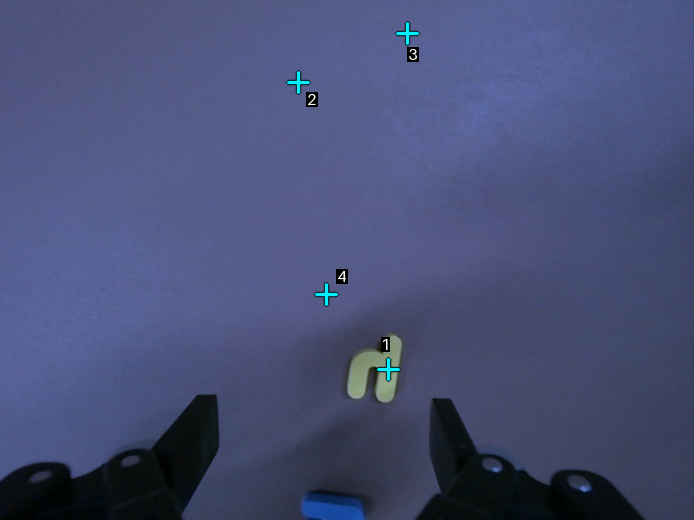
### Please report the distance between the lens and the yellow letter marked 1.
Roughly 20.7 cm.

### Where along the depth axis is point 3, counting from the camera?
Roughly 20.6 cm.

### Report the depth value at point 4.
Roughly 21.2 cm.

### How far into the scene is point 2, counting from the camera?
Roughly 20.7 cm.

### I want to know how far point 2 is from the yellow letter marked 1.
Roughly 14.9 cm.

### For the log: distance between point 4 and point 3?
Roughly 13.6 cm.

